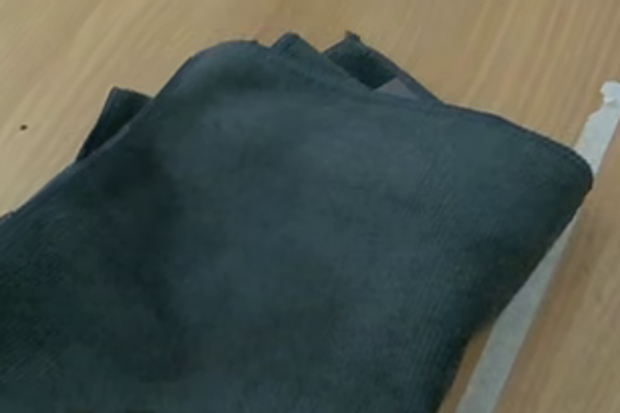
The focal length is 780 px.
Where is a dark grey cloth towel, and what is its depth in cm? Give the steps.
Position in the image: (274, 248)
Endpoints: (78, 161), (435, 410)
Apparent size = √((435 − 78)² + (410 − 161)²) = 435 px
Real size ≈ 15.8 cm
Distance from the camera = focal length × real size ÷ apparent size = 780 × 15.8 ÷ 435 = 28.3 cm
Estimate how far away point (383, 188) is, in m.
0.297
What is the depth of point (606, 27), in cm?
35.9
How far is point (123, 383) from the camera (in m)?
0.273
